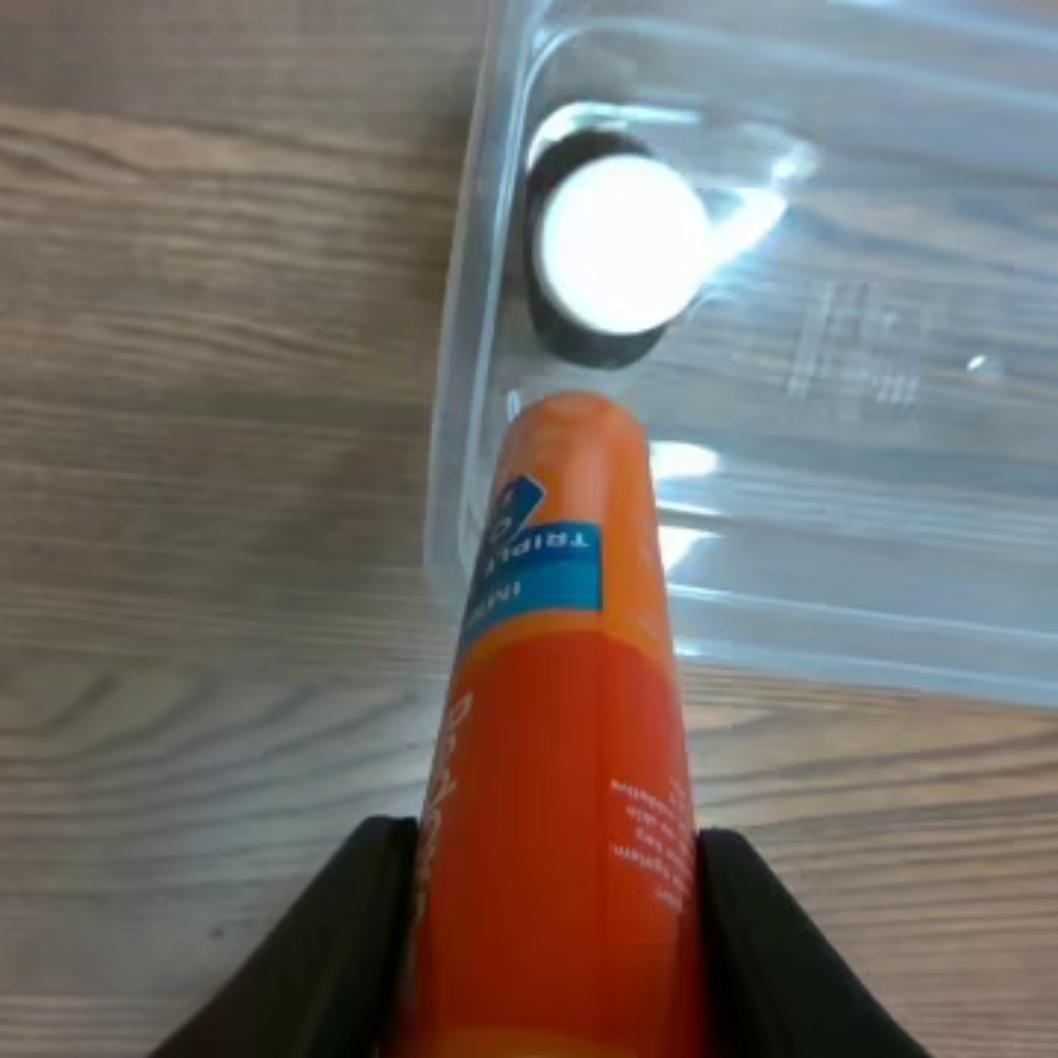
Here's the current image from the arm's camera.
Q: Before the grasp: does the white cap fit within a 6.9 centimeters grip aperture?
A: yes
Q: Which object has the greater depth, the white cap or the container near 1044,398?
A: the container
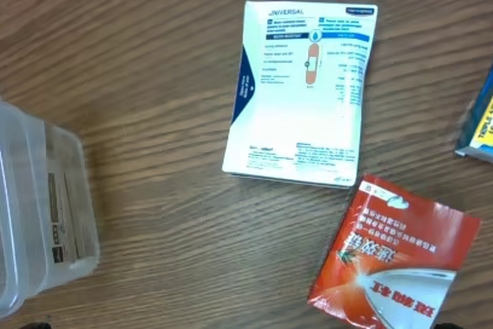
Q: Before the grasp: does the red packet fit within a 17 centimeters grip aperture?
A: yes
